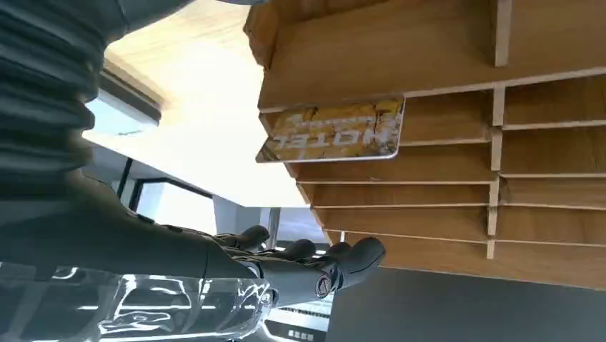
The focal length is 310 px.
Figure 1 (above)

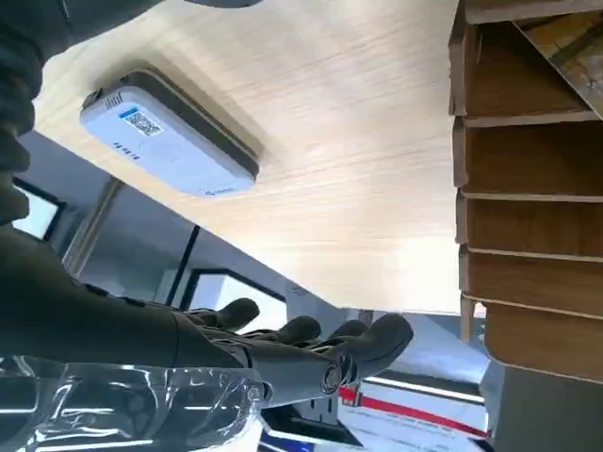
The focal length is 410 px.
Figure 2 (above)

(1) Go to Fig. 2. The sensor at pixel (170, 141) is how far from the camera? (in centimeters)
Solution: 28.9 cm
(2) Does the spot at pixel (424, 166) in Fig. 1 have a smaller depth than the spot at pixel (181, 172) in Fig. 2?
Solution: Yes
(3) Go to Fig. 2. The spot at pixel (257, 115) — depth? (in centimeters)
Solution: 28.8 cm
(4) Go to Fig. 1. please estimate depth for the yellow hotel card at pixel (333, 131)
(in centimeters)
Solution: 11.3 cm
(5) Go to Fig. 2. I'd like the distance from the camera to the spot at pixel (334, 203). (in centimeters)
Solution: 38.3 cm
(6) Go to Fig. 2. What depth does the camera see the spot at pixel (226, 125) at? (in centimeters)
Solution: 30.7 cm
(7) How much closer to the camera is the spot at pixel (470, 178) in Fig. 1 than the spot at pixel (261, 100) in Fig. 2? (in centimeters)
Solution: 13.6 cm
